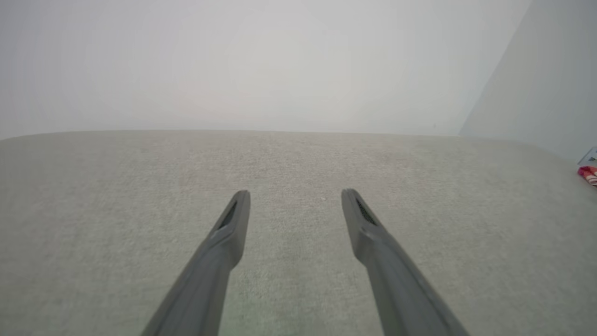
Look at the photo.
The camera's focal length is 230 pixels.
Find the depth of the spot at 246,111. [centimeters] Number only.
51.3
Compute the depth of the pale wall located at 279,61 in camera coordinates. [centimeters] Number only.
46.7
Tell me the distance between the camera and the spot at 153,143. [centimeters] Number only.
29.5
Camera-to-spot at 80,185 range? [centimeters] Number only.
21.5
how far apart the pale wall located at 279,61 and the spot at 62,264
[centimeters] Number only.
43.5
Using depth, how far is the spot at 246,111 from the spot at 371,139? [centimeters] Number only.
28.2
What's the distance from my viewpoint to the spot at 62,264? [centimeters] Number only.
15.0
